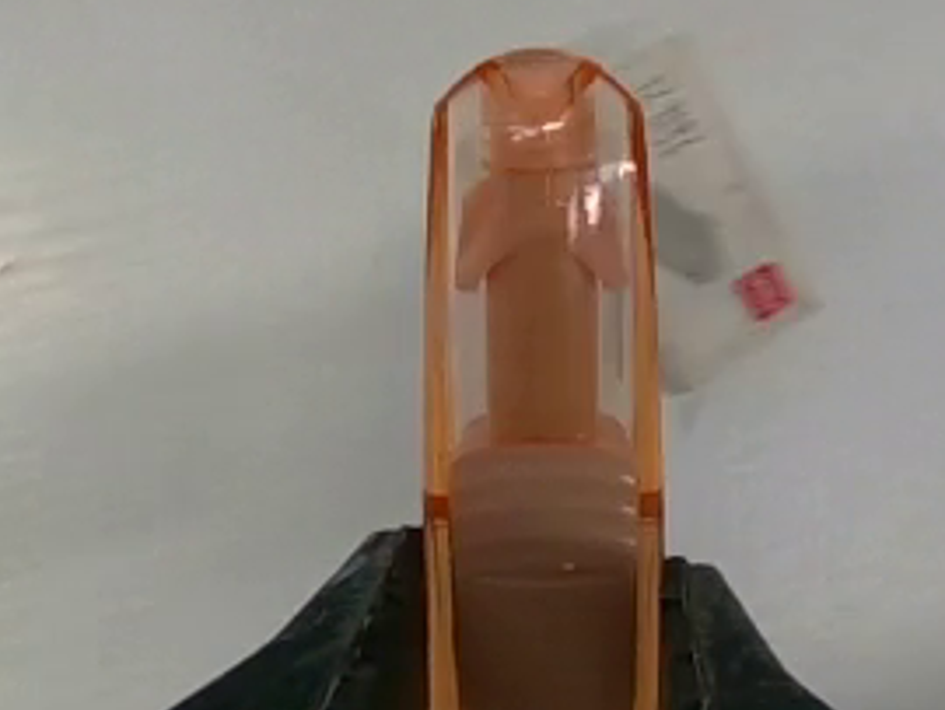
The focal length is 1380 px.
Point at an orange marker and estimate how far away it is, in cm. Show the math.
Location: (544, 410)
Edges: (428, 452), (659, 452)
Span in the image = 659 - 428 = 231 px
Real span ≈ 2.3 cm
Distance from the camera = focal length · real span / span in the image = 1380 · 2.3 / 231 = 13.7 cm
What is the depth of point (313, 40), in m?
0.227
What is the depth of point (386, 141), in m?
0.232
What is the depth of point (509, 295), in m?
0.133
